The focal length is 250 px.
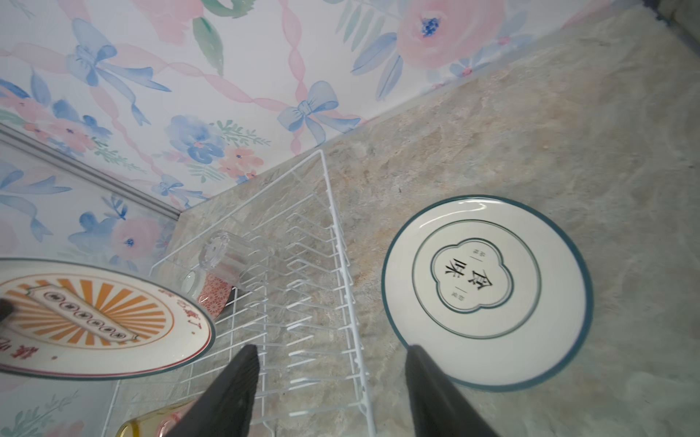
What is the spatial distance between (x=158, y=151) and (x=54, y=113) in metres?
0.22

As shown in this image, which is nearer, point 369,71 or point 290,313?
point 290,313

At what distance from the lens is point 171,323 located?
0.21 meters

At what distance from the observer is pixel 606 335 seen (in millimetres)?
204

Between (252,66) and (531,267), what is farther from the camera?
(252,66)

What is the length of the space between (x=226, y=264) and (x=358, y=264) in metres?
0.21

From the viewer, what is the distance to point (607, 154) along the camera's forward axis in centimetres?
25.3

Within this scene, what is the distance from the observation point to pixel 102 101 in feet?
1.76

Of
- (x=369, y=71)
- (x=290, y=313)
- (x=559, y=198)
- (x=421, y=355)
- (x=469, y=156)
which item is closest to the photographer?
(x=421, y=355)

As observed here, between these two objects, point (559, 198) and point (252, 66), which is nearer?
point (559, 198)

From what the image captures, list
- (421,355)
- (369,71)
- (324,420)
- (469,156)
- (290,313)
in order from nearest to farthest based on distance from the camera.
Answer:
(421,355)
(324,420)
(469,156)
(290,313)
(369,71)

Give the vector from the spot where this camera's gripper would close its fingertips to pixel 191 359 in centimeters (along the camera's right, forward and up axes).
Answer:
(-13.2, 14.0, -7.6)

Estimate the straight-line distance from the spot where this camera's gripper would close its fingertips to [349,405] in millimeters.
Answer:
254

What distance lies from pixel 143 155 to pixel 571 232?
2.906ft

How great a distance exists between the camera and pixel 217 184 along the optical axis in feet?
2.47

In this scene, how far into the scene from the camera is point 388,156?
1.388ft

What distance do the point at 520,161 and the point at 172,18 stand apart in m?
0.55

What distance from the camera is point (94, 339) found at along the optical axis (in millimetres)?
206

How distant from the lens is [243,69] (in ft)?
1.49

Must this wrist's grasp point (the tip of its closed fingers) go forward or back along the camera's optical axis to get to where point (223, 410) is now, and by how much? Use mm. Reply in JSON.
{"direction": "back", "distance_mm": 29}

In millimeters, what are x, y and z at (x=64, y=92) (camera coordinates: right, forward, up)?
(-575, 527, 256)

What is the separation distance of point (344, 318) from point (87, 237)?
32.44 inches

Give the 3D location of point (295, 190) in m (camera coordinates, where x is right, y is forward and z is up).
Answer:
(-0.080, 0.537, 0.057)

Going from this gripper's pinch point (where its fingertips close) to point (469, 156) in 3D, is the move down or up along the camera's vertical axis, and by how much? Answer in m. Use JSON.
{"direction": "up", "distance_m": 0.131}

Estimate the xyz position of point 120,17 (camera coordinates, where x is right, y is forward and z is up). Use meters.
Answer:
(-0.343, 0.399, 0.309)

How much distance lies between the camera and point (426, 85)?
0.45 m

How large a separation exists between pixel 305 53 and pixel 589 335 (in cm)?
49.4
